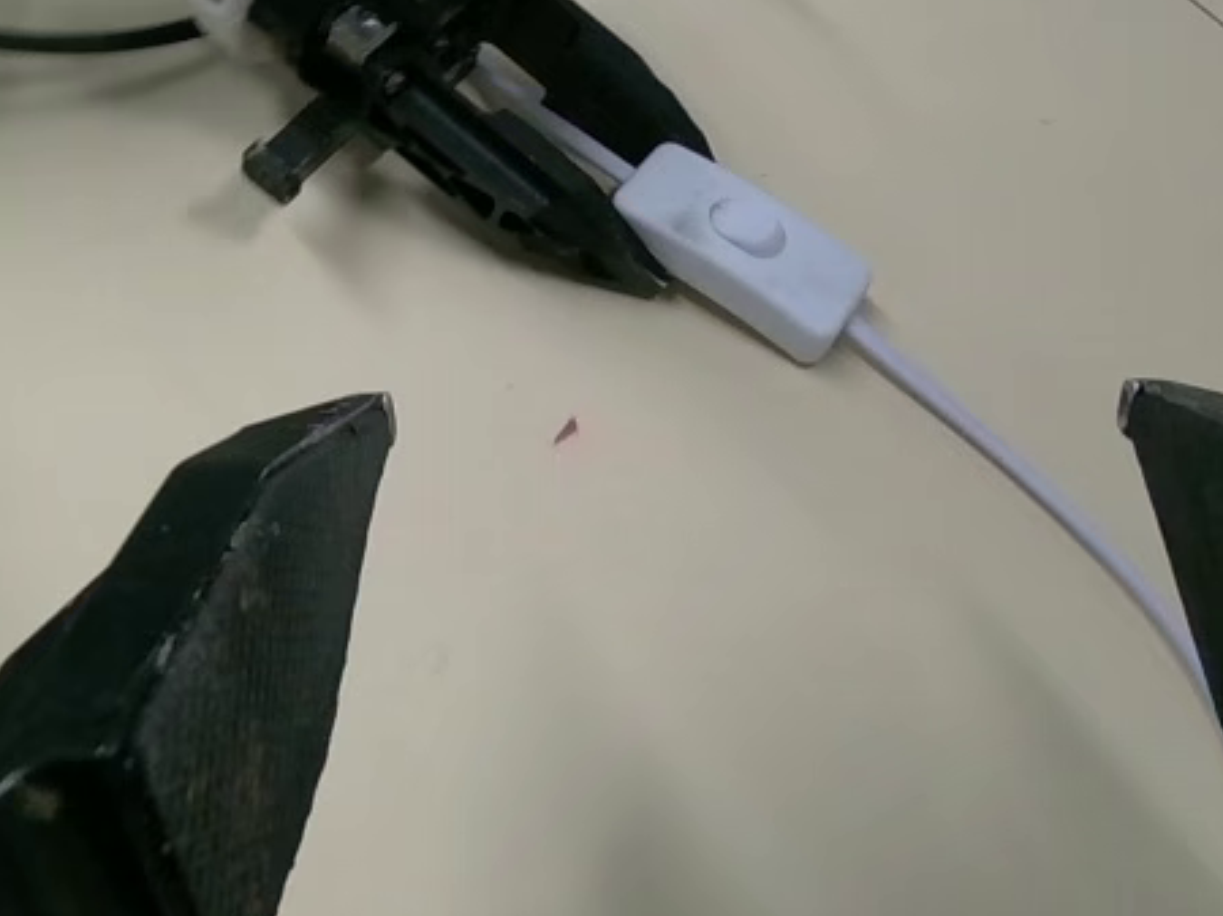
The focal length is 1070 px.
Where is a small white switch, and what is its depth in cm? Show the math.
Location: (748, 224)
Opposite edges: (715, 207), (783, 241)
Apparent size = sqrt((783 - 715)^2 + (241 - 207)^2) = 76 px
Actual size ≈ 1.7 cm
Distance = focal length * actual size / apparent size = 1070 * 1.7 / 76 = 23.9 cm
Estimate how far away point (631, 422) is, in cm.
23.1
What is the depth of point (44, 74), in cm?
27.3
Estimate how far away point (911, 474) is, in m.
0.228
